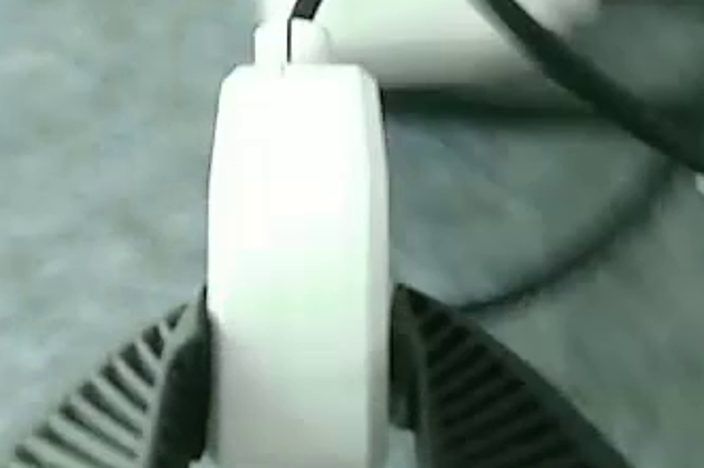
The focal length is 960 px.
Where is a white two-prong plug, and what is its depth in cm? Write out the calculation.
Position in the image: (298, 254)
Edge pixels: (207, 251), (388, 251)
Size in pixels = 388 − 207 = 181 px
Actual size ≈ 2.3 cm
Distance from the camera = focal length × actual size ÷ size in pixels = 960 × 2.3 ÷ 181 = 12.2 cm
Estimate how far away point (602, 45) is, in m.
0.191
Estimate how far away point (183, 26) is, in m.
0.201
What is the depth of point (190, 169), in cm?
19.5
